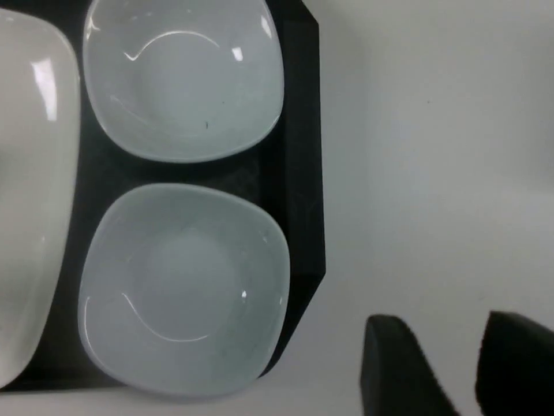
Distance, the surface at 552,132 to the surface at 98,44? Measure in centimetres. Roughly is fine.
35 cm
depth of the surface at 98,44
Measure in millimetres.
358 mm
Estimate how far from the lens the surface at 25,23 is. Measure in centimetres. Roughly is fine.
35 cm
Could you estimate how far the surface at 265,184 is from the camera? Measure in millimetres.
367 mm
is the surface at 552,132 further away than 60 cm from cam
nope
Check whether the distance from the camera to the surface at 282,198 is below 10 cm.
nope
